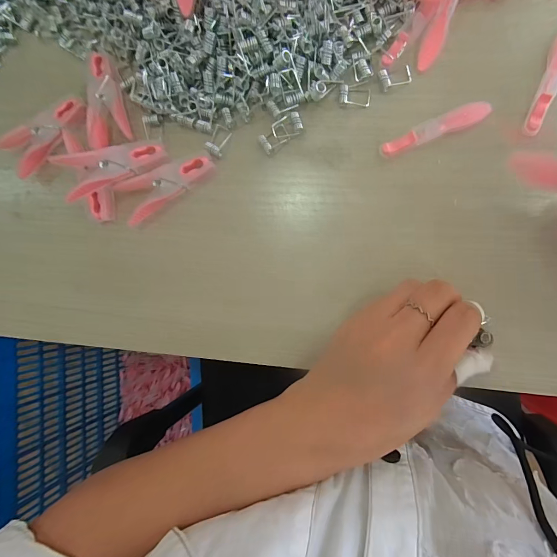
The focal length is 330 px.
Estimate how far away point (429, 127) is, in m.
0.23
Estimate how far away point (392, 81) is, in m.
0.23
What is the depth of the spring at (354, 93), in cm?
23.9
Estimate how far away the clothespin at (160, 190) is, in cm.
25.4
